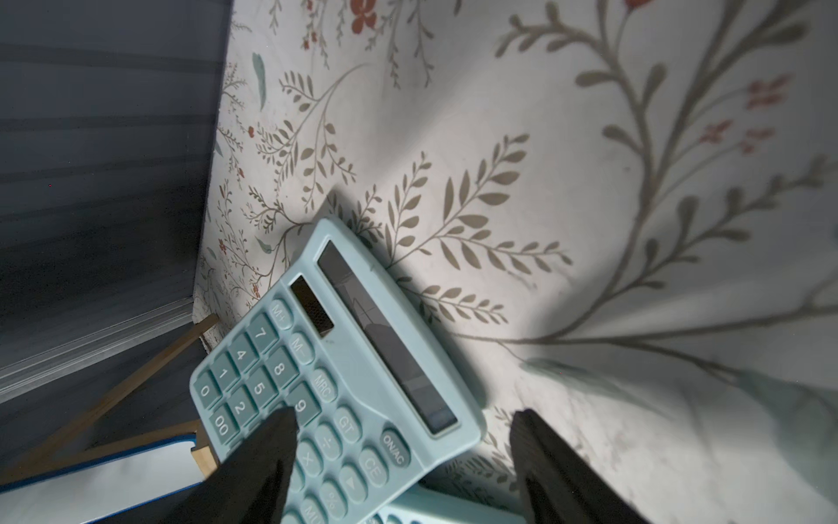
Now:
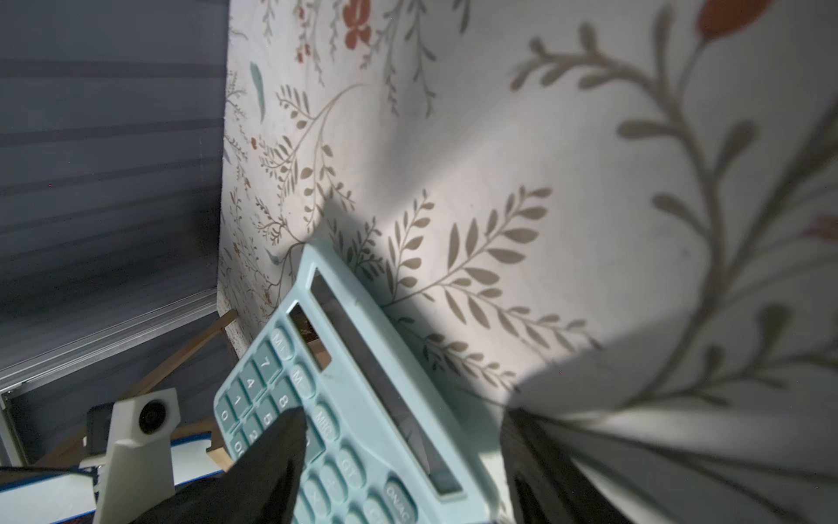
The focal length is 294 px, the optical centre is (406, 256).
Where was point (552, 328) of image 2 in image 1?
[533, 254]
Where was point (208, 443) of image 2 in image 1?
[192, 443]
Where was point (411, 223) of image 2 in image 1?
[410, 184]
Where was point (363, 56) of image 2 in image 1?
[368, 39]
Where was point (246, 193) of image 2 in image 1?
[238, 184]
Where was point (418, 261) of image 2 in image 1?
[416, 219]
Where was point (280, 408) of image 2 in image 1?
[275, 376]
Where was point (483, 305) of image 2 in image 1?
[475, 248]
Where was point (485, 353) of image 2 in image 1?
[477, 292]
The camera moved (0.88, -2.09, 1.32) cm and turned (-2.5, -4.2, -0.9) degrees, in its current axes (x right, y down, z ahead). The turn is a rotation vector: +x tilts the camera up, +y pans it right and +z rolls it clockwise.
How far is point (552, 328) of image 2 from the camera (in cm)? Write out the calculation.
Match in image 1: (533, 254)
Lens distortion: small
With the camera's turn undone = (533, 254) rotated by (2.5, 4.2, 0.9) degrees = (560, 243)
Disparity in y = 243 - 328 = -85 px
Pixels from centre = 243 - 256 = -13 px
Depth = (focal length × move down - pixels from centre × move ahead) / disparity = (294 × (-2.09) - (-13) × 1.32) / (-85) = (-614.46 - (-17.16)) / (-85) = -597.3 / (-85) = 7.0 cm
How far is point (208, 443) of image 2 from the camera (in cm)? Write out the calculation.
Match in image 1: (192, 443)
Lens distortion: small, but non-square pixels can throw off triangulation
Depth ≈ 30.5 cm
